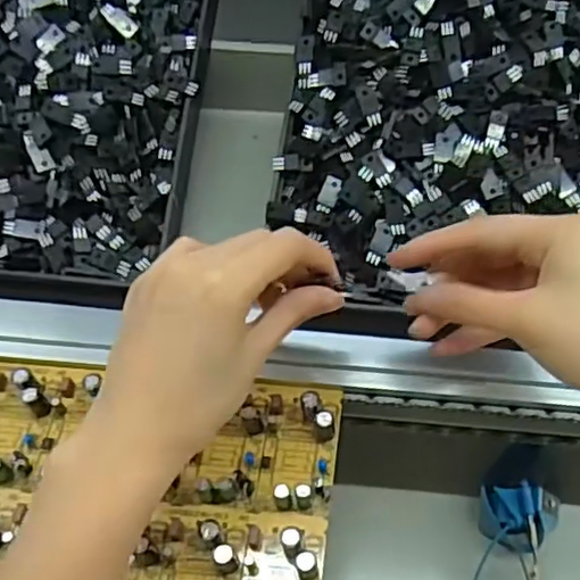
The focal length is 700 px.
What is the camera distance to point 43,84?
41.6 cm

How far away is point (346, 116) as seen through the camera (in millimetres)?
392

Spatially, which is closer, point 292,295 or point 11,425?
point 292,295

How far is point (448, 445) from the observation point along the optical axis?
0.46 meters

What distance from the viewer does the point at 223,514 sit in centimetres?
34.4

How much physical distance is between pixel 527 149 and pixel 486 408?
145 mm

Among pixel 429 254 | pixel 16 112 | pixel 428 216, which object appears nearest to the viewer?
pixel 429 254

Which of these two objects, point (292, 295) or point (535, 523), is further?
point (535, 523)

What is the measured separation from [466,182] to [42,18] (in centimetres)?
26.2

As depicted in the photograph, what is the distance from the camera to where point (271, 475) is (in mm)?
352

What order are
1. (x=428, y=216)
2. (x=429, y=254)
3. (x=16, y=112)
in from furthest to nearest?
(x=16, y=112) > (x=428, y=216) > (x=429, y=254)

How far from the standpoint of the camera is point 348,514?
43.9 centimetres

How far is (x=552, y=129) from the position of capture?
0.38 metres

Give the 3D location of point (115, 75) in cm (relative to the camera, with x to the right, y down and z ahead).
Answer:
(-9.8, -12.1, 42.1)

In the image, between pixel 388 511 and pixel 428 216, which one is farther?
pixel 388 511

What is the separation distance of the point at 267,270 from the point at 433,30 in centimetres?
19.3

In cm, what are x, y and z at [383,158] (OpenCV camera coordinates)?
(5.2, -7.2, 38.8)

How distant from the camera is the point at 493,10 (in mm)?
394

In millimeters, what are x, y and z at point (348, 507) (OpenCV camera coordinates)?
(38, 141, 441)

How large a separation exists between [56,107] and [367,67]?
17.4 cm

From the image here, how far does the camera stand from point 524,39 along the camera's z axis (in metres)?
0.40

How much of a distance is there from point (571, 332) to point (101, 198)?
271 millimetres

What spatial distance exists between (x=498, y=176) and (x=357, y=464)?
0.768 ft
